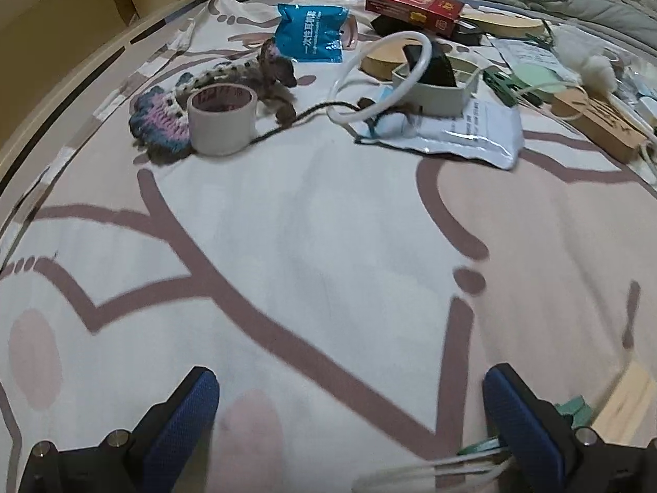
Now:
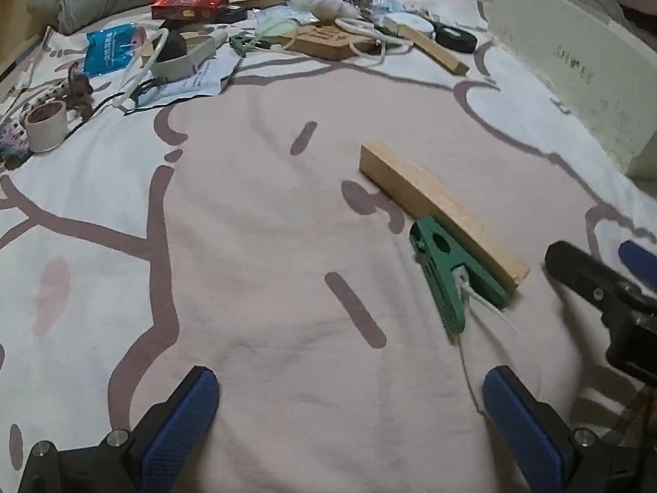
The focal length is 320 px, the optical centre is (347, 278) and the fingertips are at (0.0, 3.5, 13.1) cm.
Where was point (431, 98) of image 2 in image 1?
out of view
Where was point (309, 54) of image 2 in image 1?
[591, 139]
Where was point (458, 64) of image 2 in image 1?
out of view
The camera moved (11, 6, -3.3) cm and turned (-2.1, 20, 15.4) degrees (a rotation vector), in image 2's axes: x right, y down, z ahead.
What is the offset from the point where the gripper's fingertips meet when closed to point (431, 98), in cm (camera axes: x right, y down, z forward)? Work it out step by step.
In image 1: out of view, so can't triangulate
Depth: about 20.5 cm
Right of the camera: about 6.2 cm
Down from the camera: about -13.5 cm
From the fingertips = (right, down, depth) - fingertips = (6.2, -13.5, 20.5) - (0.0, 3.5, 13.1) = (6.2, -17.0, 7.4) cm
Between the fingers? no
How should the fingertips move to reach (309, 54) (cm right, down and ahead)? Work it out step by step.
In image 1: (591, 139)
Lens distortion: too large to triangulate
Depth: about 23.2 cm
Right of the camera: about -3.4 cm
Down from the camera: about -20.0 cm
From the fingertips = (right, down, depth) - fingertips = (-3.4, -20.0, 23.2) - (0.0, 3.5, 13.1) = (-3.4, -23.5, 10.1) cm
Between the fingers? no
